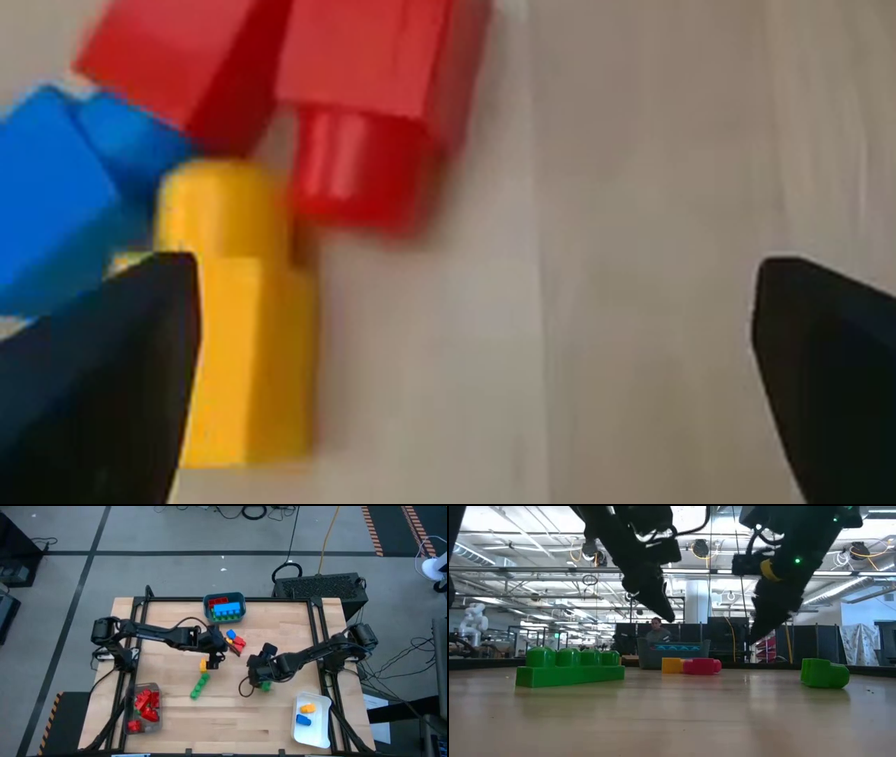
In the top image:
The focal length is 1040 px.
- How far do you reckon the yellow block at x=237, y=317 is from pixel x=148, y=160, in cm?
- 4 cm or so.
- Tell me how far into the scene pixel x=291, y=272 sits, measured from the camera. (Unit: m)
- Estimated at 0.20 m.
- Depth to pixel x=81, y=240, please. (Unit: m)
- Somewhere near 0.20 m.
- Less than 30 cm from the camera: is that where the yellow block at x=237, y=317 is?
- yes
